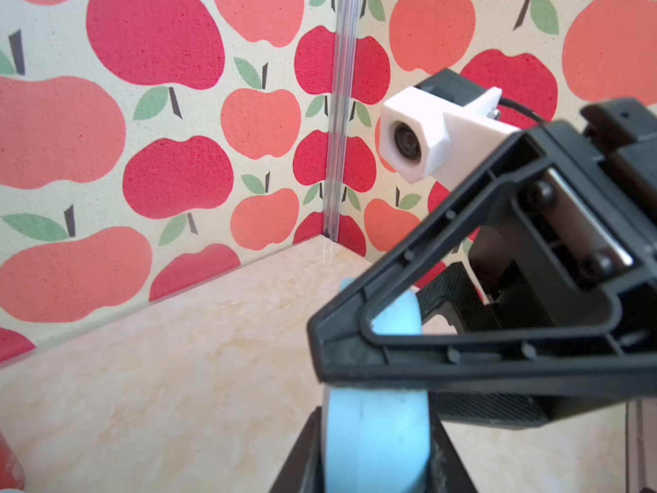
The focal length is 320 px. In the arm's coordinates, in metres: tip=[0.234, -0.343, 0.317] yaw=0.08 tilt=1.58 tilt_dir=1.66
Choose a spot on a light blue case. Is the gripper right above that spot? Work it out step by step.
Light blue case: pixel (376, 456)
Going straight down, the gripper lands at: (372, 422)
Gap right in the image ≈ 0.000 m
Gap up in the image ≈ -0.018 m
Image right, in the arm's axes = (cos(yaw), sin(yaw)) = (cos(0.08), sin(0.08)) = (0.997, 0.080)
Image up, in the arm's axes = (-sin(yaw), cos(yaw)) = (-0.080, 0.997)
Move = gap right × image right + gap up × image up = 0.000 × (0.997, 0.080) + (-0.018) × (-0.080, 0.997) = (0.001, -0.018) m
Target = tip + move = (0.234, -0.343) + (0.001, -0.018) = (0.235, -0.361) m
Length of the move = √(0.001² + (-0.018)²) = 0.018 m
Lined up (within 0.02 m)? 0.018 < 0.02, so yes
